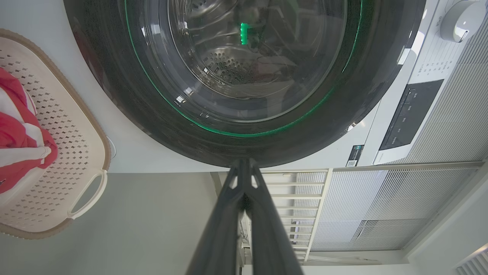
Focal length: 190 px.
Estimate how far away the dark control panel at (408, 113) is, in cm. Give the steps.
Real size ≈ 15.6 cm
Opposite edges: (392, 148), (425, 81)
Apparent size = √((425 − 392)² + (148 − 81)²) = 75 px
Distance from the camera = focal length × real size ÷ apparent size = 190 × 15.6 ÷ 75 = 39.5 cm
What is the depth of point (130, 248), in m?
0.650
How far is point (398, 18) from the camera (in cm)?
23.1
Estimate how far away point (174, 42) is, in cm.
33.2
